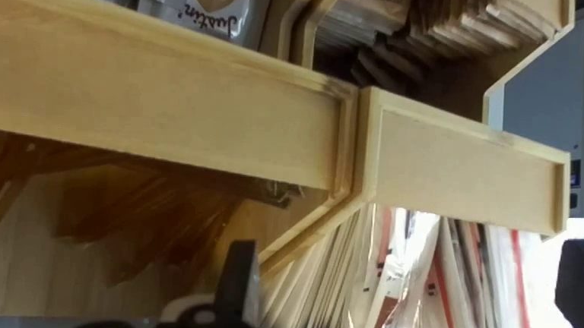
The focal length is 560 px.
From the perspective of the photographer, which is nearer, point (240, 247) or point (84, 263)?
point (240, 247)

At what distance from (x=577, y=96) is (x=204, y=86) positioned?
2.03 meters

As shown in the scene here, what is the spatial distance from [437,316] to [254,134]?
0.15 meters

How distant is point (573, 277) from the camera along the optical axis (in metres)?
0.15

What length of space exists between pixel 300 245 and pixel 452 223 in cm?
8.4

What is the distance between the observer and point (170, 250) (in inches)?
13.26

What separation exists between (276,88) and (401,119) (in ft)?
0.21

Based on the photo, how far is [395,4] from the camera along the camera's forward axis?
35.2 cm

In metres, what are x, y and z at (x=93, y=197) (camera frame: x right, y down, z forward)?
(-0.114, 0.019, 0.323)

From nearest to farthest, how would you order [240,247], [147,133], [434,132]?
[240,247] → [147,133] → [434,132]

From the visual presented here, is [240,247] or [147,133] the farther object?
[147,133]

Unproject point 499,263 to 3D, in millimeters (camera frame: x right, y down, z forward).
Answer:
(112, 54, 296)

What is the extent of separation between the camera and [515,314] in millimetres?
292

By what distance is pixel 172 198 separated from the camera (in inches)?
11.47

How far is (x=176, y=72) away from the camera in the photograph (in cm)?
20.4

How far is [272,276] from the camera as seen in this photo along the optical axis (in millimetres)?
299

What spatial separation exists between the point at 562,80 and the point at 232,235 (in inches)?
78.54

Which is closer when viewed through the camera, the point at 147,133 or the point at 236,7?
the point at 147,133

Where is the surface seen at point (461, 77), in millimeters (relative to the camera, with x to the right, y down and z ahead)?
(120, -61, 394)

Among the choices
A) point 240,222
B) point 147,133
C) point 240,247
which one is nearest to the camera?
point 240,247

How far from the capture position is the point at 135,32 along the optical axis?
0.20 m

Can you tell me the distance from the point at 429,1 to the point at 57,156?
0.23m

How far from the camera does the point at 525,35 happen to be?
0.34 m
